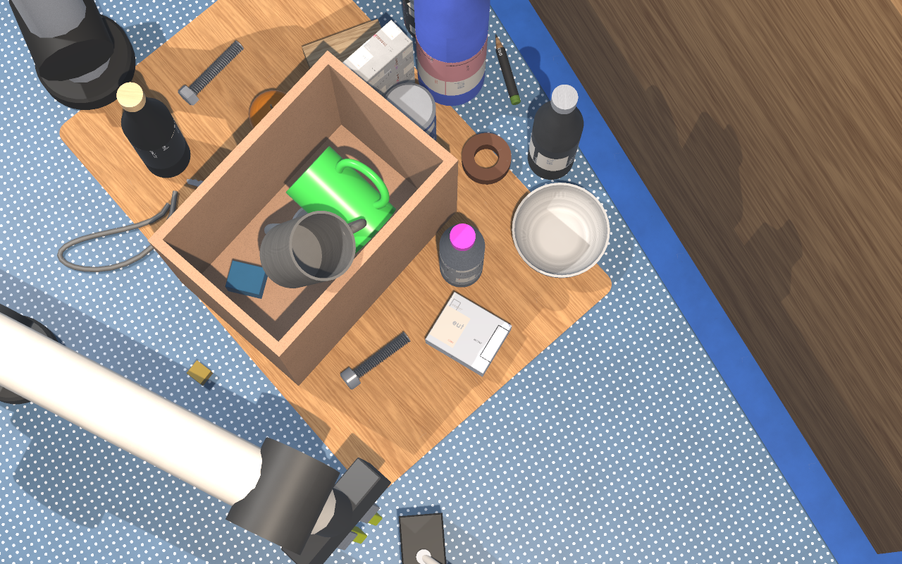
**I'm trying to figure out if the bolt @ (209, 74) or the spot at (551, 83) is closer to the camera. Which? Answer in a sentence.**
The bolt @ (209, 74) sits closer.

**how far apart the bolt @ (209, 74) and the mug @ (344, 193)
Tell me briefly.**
Around 1.0 feet, point to point.

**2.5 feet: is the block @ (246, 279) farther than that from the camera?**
Yes

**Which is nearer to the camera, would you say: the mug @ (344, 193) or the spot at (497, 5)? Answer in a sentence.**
The nearer one is the mug @ (344, 193).

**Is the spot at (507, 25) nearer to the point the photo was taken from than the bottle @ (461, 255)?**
No

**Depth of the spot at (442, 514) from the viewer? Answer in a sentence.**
That's 5.7 feet.

